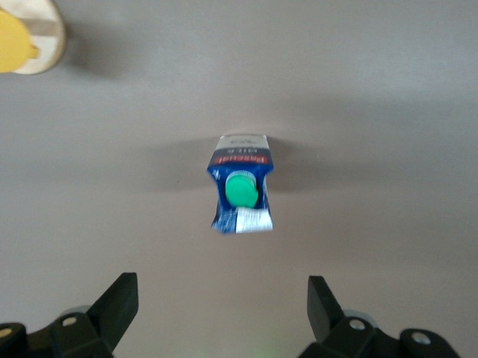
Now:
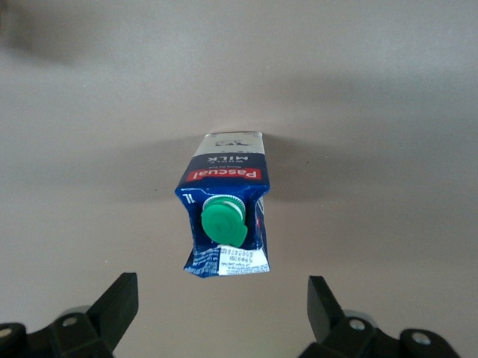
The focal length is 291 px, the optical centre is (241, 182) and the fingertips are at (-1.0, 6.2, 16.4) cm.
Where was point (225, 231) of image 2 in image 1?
[242, 197]
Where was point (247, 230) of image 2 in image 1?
[258, 196]
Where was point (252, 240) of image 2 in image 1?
[261, 202]
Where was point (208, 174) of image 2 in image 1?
[229, 159]
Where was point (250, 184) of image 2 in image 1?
[260, 165]
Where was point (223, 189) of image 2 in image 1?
[241, 169]
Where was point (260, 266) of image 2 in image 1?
[266, 225]
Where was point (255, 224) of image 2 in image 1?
[262, 193]
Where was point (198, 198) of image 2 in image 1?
[223, 175]
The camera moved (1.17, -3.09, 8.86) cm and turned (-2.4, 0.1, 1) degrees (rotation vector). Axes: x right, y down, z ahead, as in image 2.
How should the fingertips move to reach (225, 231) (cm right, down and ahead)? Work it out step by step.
Same point in image 1: (242, 197)
Lens distortion: small
Corrected for the turn = (242, 197) rotated by (2.4, -0.1, -1) degrees = (242, 185)
Shift in y = 185 - 231 = -46 px
Pixels from centre = 185 - 182 = 3 px
Depth = (focal length · move down - pixels from centre · move ahead) / shift = (291 · (-3.09) - 3 · 8.86) / (-46) = (-899.19 - 26.58) / (-46) = -925.77 / (-46) = 20.1 cm
Right of the camera = (x - centre x) · depth / focal length = (225 - 241) · 20.1 / 291 = -1.1 cm
Down from the camera = (y - centre y) · depth / focal length = (231 - 182) · 20.1 / 291 = 3.4 cm
From the fingertips = (right, down, depth) - fingertips = (-1.1, 3.4, 20.1) - (-1.0, 6.2, 16.4) = (-0.1, -2.8, 3.7) cm
Between the fingers? no
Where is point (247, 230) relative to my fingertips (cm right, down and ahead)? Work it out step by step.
Same point in image 1: (258, 196)
Lens distortion: small
Corrected for the turn = (258, 196) rotated by (2.4, -0.1, -1) degrees = (258, 184)
Shift in y = 184 - 230 = -46 px
Pixels from centre = 184 - 182 = 2 px
Depth = (focal length · move down - pixels from centre · move ahead) / shift = (291 · (-3.09) - 2 · 8.86) / (-46) = (-899.19 - 17.72) / (-46) = -916.91 / (-46) = 19.9 cm
Right of the camera = (x - centre x) · depth / focal length = (247 - 241) · 19.9 / 291 = 0.4 cm
Down from the camera = (y - centre y) · depth / focal length = (230 - 182) · 19.9 / 291 = 3.3 cm
From the fingertips = (right, down, depth) - fingertips = (0.4, 3.3, 19.9) - (-1.0, 6.2, 16.4) = (1.4, -2.9, 3.5) cm
Between the fingers? no
